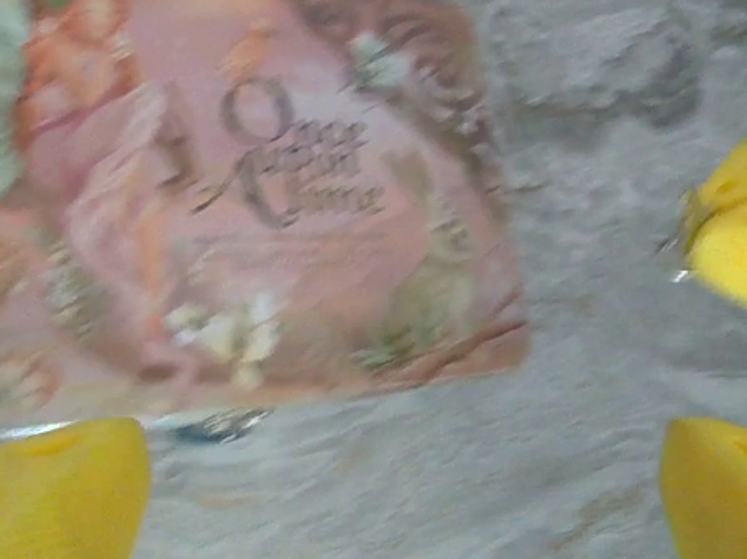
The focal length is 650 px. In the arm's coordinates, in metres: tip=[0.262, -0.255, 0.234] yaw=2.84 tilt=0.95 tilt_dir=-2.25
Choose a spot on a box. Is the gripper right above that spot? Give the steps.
Box: at (189, 145)
Where the gripper would land: (171, 476)
Offset right in the image ≈ -0.021 m (measured parallel to the ground, though from here the point appears right of the landing spot)
Offset up in the image ≈ 0.110 m
Image right, in the arm's axes = (cos(yaw), sin(yaw)) = (cos(2.84), sin(2.84)) = (-0.955, 0.297)
Image up, in the arm's axes = (-sin(yaw), cos(yaw)) = (-0.297, -0.955)
Move = offset right × image right + offset up × image up = -0.021 × (-0.955, 0.297) + 0.110 × (-0.297, -0.955) = (-0.013, -0.111) m
Target = tip + move = (0.262, -0.255) + (-0.013, -0.111) = (0.249, -0.366) m
Length of the move = √((-0.013)² + (-0.111)²) = 0.112 m
Lined up (within 0.02 m)? 0.112 ≥ 0.02, so no
